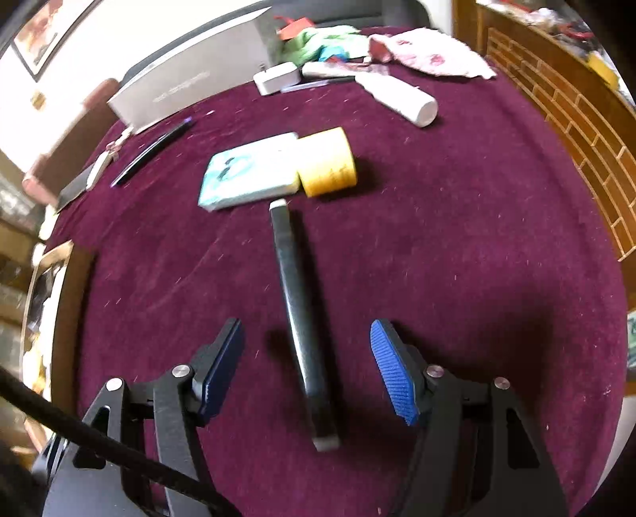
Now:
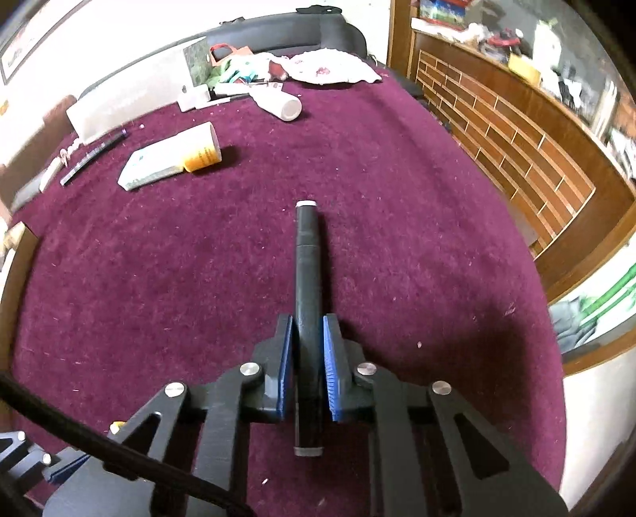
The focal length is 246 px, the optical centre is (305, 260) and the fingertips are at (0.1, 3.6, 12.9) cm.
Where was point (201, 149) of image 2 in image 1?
[334, 170]
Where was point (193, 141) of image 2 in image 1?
[320, 156]
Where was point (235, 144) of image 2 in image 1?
[365, 156]
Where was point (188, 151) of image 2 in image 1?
[313, 171]
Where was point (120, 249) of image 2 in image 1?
[222, 306]
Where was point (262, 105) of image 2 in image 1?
[381, 99]
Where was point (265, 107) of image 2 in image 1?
[386, 102]
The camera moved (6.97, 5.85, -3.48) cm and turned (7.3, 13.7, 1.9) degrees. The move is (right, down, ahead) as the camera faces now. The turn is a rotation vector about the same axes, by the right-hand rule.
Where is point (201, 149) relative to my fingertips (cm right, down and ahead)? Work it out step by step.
Match in image 1: (334, 170)
Lens distortion: too large to triangulate
Depth ~ 17.8 cm
Right of the camera ~ -8.8 cm
Down from the camera ~ -9.4 cm
Offset = (right, down, depth) - fingertips = (-8.8, -9.4, 17.8) - (0.1, 3.6, 12.9) = (-8.9, -13.0, 4.9) cm
Between the fingers? no
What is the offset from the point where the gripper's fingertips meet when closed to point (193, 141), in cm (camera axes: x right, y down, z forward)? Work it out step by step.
Match in image 1: (320, 156)
Lens distortion: too large to triangulate
Depth ~ 17.5 cm
Right of the camera ~ -9.6 cm
Down from the camera ~ -10.2 cm
Offset = (right, down, depth) - fingertips = (-9.6, -10.2, 17.5) - (0.1, 3.6, 12.9) = (-9.7, -13.8, 4.6) cm
Between the fingers? no
